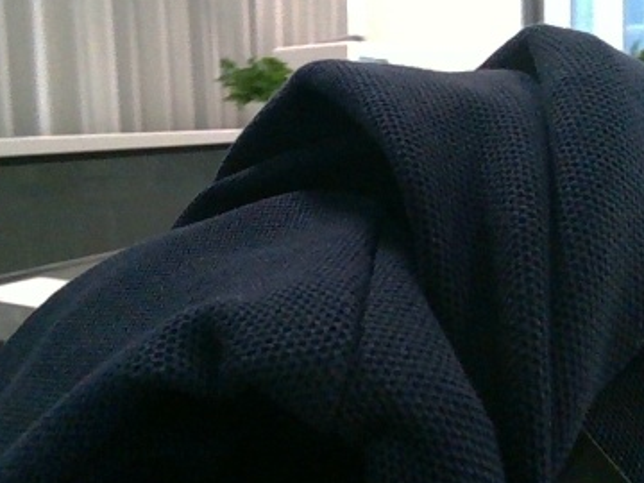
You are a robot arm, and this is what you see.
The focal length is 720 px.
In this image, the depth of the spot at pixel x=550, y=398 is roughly 6.8 cm.
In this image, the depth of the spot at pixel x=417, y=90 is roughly 8.1 cm.
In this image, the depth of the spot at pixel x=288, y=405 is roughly 6.7 cm.
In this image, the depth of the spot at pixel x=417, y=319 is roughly 6.8 cm.
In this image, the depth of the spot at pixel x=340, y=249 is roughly 7.7 cm.
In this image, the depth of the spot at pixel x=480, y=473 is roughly 6.4 cm.
